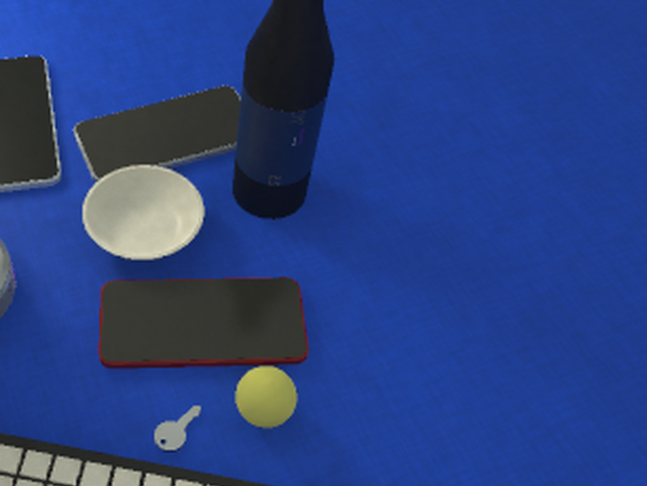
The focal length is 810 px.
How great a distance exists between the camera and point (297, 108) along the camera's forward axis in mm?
553

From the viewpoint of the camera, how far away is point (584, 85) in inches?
31.29

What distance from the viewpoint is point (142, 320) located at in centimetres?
56.0

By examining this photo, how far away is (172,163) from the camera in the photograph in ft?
2.150

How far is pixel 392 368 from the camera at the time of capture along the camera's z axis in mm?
579

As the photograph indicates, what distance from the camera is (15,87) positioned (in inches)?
26.77

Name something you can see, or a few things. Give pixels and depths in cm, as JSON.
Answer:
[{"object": "bowl", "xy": [142, 212], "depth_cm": 62.3}]
